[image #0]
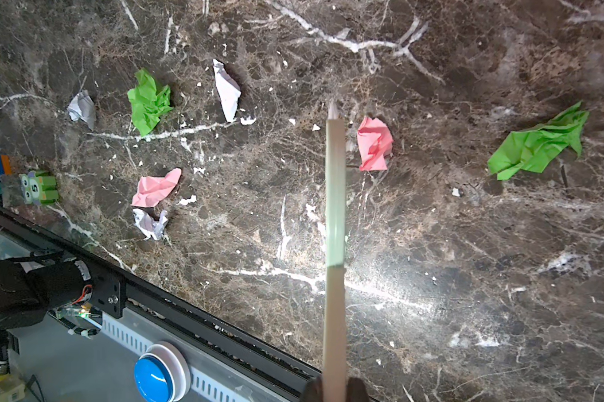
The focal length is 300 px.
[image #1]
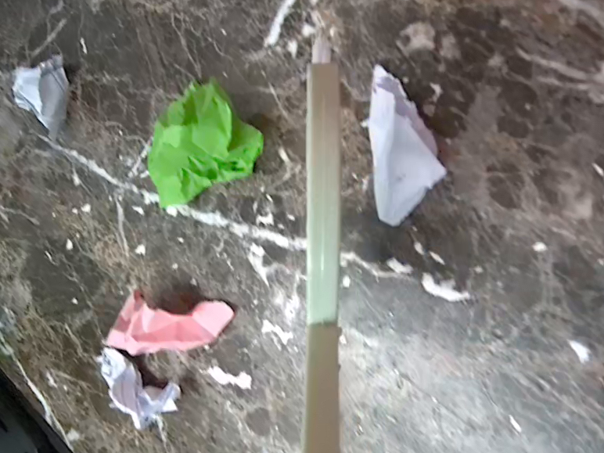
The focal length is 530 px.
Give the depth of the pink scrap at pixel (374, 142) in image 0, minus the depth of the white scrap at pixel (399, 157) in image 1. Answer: 48 millimetres
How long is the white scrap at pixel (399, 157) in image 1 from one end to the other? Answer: 54 millimetres
